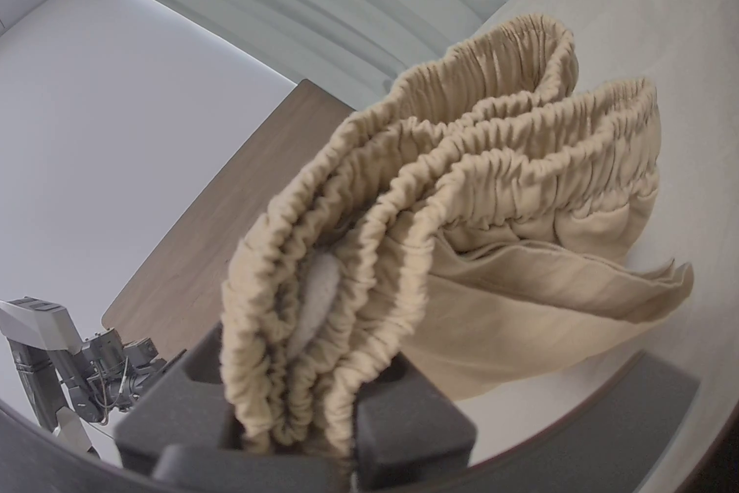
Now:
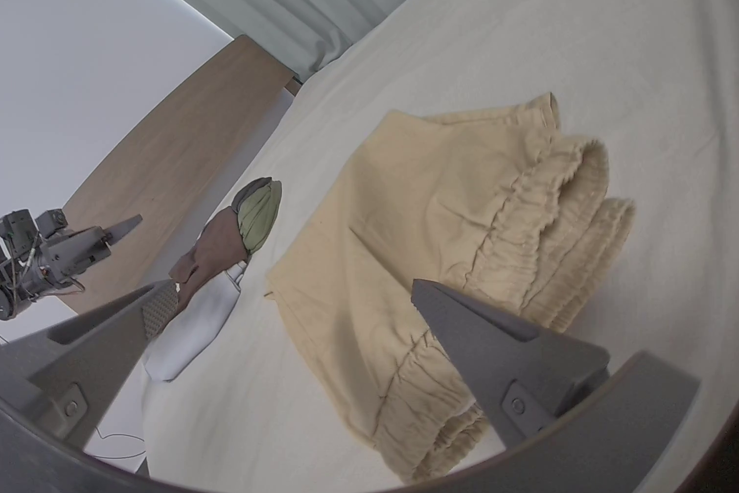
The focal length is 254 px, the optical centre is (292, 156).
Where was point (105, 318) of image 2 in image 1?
on the gripper
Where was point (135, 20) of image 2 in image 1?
[196, 75]
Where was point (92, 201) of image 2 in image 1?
[167, 263]
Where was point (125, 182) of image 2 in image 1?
[199, 244]
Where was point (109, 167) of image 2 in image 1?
[183, 229]
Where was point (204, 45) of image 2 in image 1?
[269, 94]
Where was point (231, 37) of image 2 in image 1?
[294, 83]
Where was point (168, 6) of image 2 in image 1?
[226, 57]
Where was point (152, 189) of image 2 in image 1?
[226, 250]
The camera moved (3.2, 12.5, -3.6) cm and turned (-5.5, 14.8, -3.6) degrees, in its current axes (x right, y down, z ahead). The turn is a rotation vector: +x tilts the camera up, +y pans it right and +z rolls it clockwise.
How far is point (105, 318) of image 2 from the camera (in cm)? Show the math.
Same point in image 1: it moves with the camera, so can't triangulate
Depth by eye ~ 5.3 cm
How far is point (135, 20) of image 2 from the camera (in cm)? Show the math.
Same point in image 1: (196, 75)
Lens distortion: too large to triangulate
Depth by eye ~ 111.5 cm
